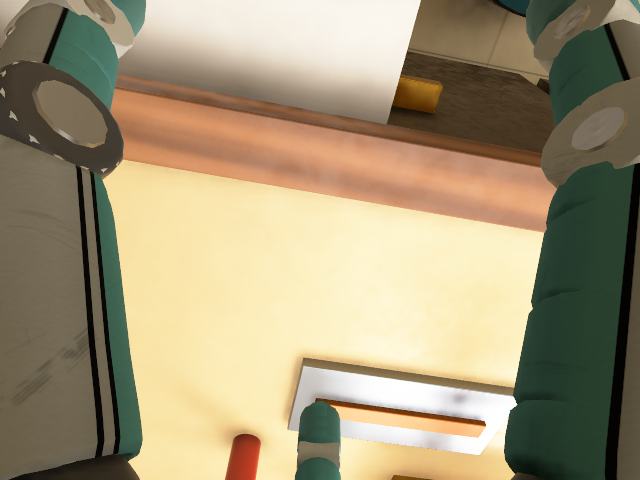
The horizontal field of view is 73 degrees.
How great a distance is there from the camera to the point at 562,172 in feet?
0.197

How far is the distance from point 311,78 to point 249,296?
269mm

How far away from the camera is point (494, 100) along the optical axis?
0.894 meters

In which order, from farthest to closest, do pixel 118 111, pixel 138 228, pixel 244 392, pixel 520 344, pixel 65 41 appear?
pixel 244 392
pixel 520 344
pixel 138 228
pixel 118 111
pixel 65 41

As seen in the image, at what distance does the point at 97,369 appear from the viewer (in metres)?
0.045

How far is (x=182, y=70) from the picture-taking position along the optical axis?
453mm

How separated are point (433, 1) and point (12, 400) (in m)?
1.343

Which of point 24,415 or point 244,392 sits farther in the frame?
point 244,392

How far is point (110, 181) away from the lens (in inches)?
17.81

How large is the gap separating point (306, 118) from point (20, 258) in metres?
0.372

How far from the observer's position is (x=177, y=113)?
15.27 inches

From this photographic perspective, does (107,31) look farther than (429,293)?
No

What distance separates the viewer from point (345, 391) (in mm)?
618

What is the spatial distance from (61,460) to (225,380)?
2.093 feet

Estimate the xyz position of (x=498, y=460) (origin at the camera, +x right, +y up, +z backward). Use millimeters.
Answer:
(307, -379, -737)

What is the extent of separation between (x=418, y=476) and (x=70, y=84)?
87.1cm

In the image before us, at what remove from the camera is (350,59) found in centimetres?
44.2

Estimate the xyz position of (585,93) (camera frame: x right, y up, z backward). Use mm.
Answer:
(40, 22, -65)

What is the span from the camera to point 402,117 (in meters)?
0.686

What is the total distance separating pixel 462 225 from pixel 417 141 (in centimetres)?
12.1

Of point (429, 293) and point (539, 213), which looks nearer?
point (539, 213)

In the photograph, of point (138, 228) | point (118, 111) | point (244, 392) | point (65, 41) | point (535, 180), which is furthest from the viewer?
point (244, 392)

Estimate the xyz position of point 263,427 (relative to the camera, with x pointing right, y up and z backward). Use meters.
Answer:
(-0.093, -0.308, -0.703)
